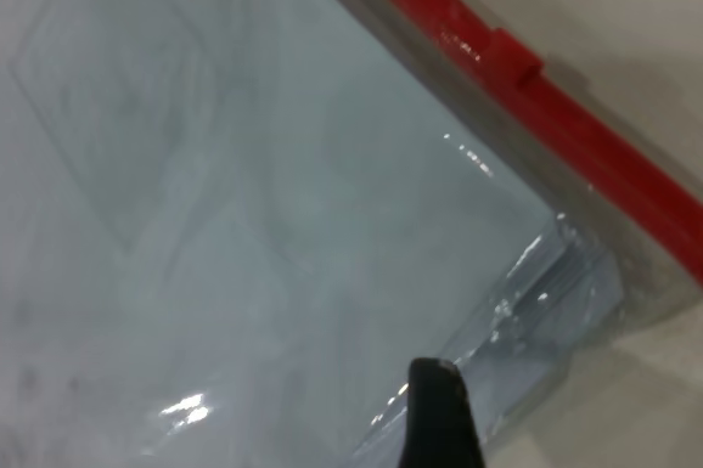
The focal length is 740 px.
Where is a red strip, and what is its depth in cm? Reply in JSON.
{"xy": [504, 67], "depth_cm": 15.6}
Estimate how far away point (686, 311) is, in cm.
13.8
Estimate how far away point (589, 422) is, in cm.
14.6
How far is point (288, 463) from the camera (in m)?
0.186
